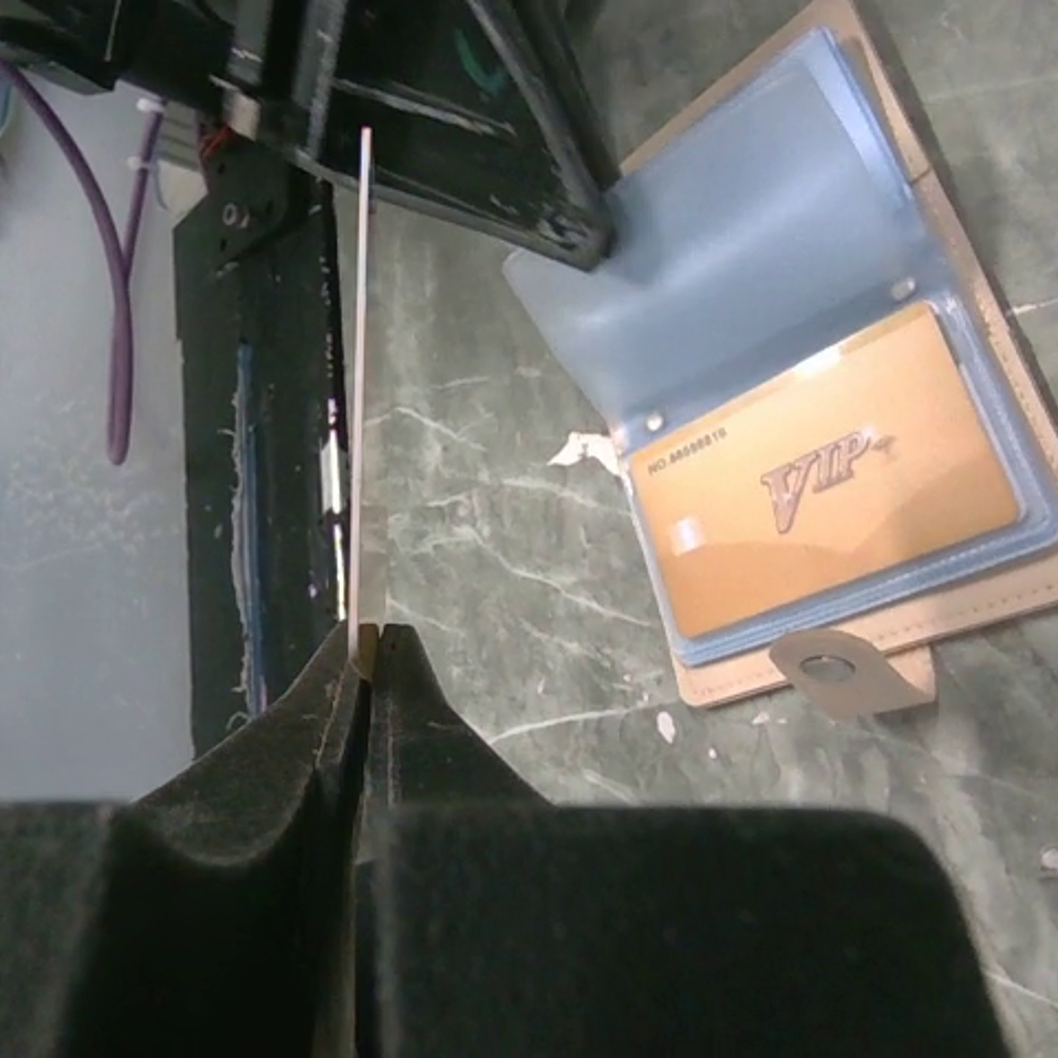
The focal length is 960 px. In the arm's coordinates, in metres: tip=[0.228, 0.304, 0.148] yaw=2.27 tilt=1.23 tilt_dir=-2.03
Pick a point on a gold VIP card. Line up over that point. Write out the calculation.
Gold VIP card: pixel (825, 479)
Where the gripper would land: (803, 659)
Gap right in the picture ~ 0.012 m
Gap up in the picture ~ 0.042 m
Picture right, in the arm's axes = (cos(yaw), sin(yaw)) = (cos(2.27), sin(2.27)) = (-0.644, 0.765)
Picture up, in the arm's axes = (-sin(yaw), cos(yaw)) = (-0.765, -0.644)
Move = gap right * picture right + gap up * picture up = 0.012 * (-0.644, 0.765) + 0.042 * (-0.765, -0.644) = (-0.040, -0.018) m
Goal = tip + move = (0.228, 0.304) + (-0.040, -0.018) = (0.188, 0.286) m
Length of the move = sqrt((-0.040)**2 + (-0.018)**2) = 0.044 m
Lined up already (within 0.02 m)? 0.044 >= 0.02, so no
